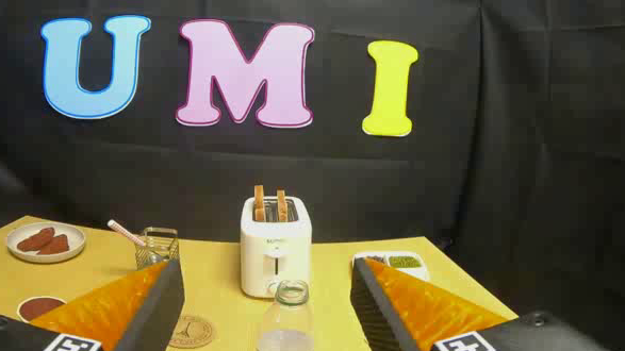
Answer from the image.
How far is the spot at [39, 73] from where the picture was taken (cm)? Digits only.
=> 68.8
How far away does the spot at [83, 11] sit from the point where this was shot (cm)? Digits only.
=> 67.3
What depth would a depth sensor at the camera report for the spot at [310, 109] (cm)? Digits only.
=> 86.9
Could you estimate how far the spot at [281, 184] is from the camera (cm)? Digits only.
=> 89.4
